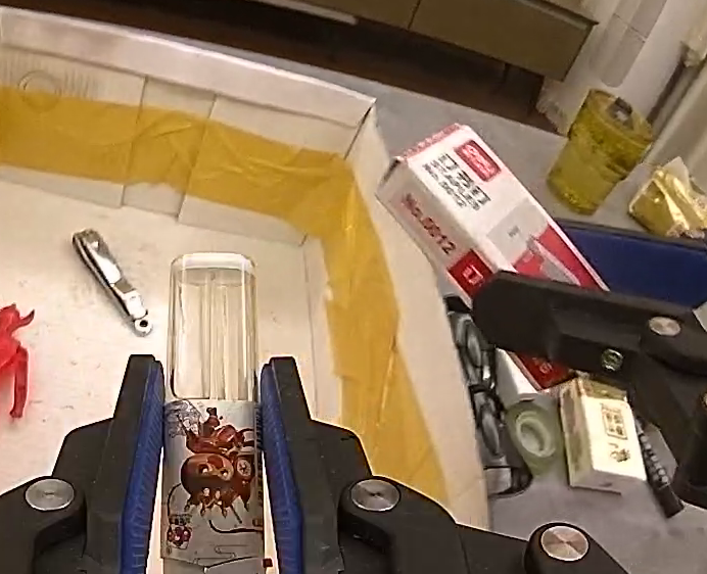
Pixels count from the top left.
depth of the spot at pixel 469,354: 394 mm
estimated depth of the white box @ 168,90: 327 mm
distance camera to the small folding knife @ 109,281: 331 mm
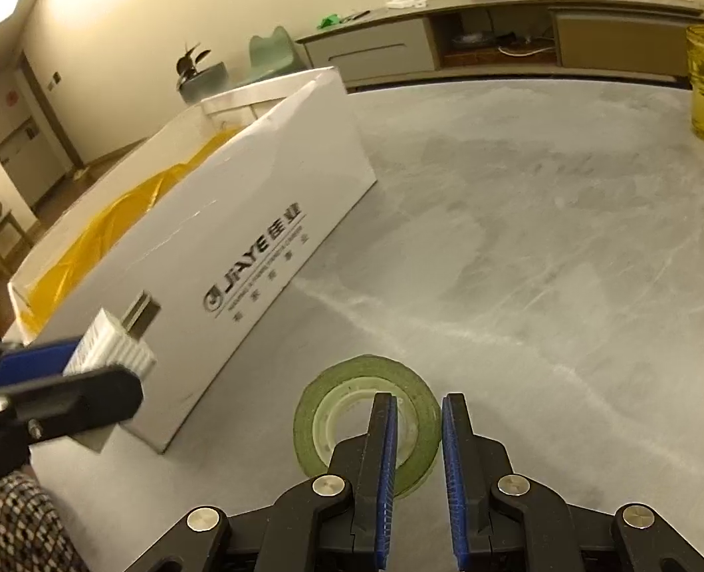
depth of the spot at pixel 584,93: 400 mm
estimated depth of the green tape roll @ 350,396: 130 mm
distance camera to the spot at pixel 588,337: 198 mm
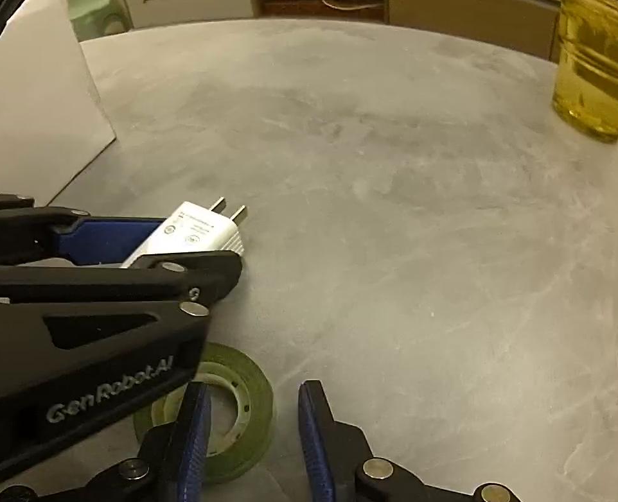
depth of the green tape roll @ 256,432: 115 mm
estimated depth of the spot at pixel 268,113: 254 mm
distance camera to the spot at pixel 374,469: 75 mm
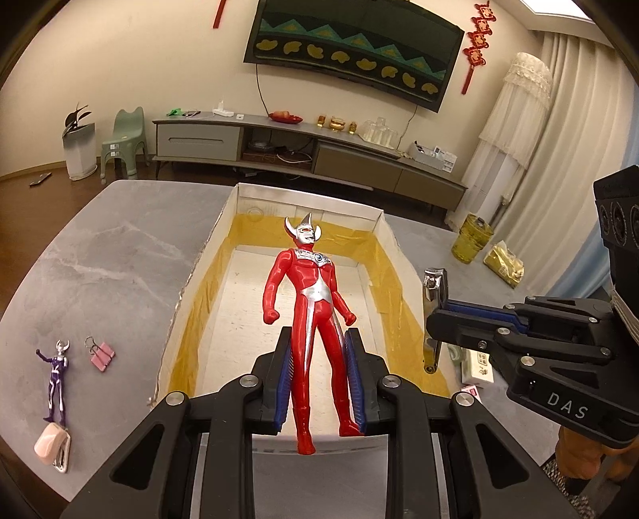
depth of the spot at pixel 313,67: 1273 mm
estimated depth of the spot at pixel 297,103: 1522 mm
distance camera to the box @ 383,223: 353 mm
